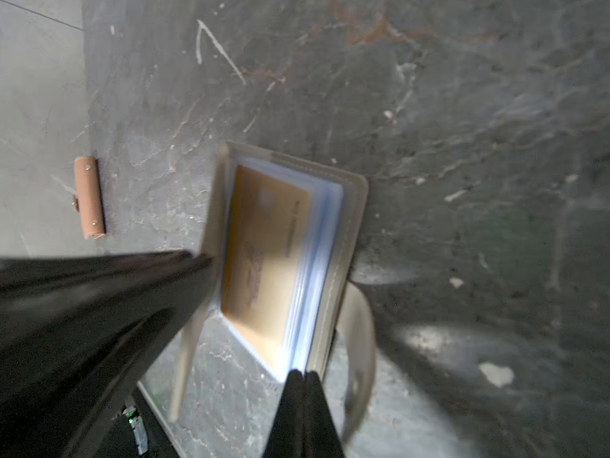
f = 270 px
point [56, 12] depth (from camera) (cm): 41.4
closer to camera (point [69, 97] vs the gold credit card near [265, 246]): gold credit card near [265, 246]
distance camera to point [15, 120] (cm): 40.2
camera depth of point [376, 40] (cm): 9.8
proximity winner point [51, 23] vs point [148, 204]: point [148, 204]
